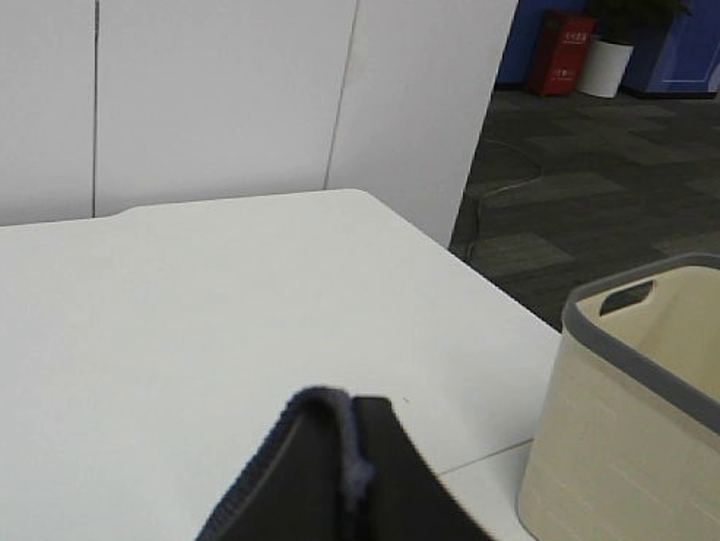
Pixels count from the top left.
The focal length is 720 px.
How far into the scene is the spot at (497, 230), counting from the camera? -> Approx. 2.942 m
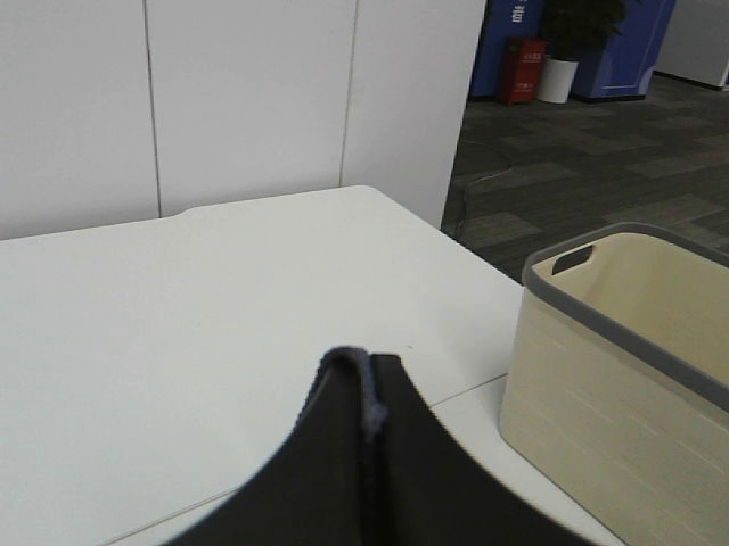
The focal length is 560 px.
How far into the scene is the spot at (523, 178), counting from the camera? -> Approx. 3.432 m
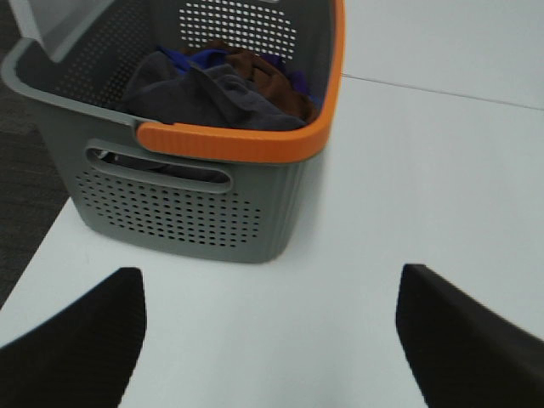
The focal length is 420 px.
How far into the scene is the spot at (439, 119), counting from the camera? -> Approx. 0.669 m
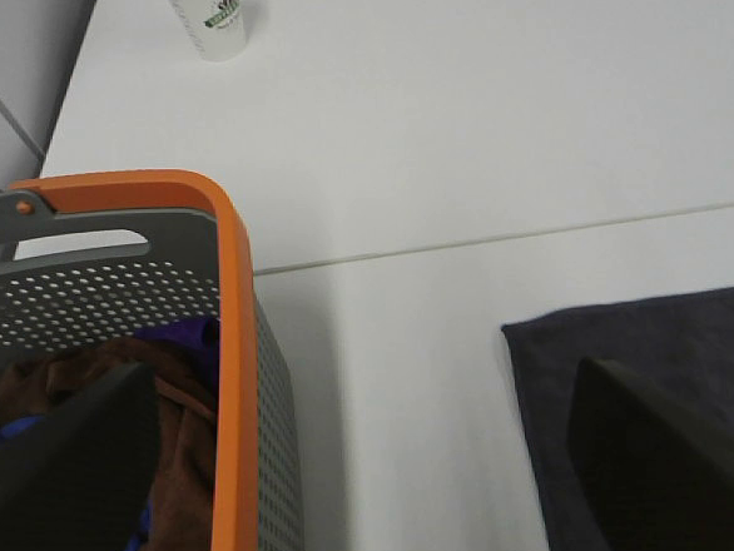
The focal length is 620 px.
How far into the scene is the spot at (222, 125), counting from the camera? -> Approx. 0.644 m
